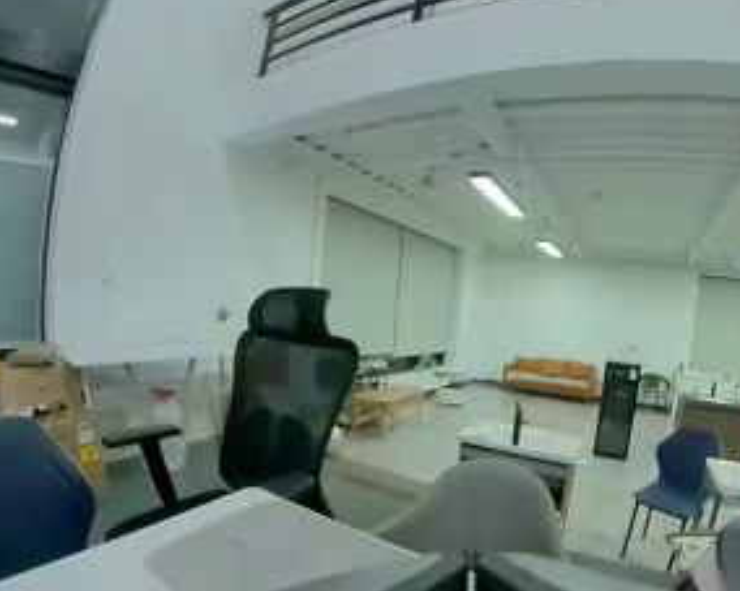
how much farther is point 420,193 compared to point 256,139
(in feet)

5.7 ft

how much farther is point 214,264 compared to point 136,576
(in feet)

9.0 ft

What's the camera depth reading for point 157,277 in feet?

9.2 ft

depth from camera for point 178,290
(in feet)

9.6 ft

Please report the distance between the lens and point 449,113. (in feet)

9.0 ft

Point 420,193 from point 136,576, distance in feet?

15.7 ft

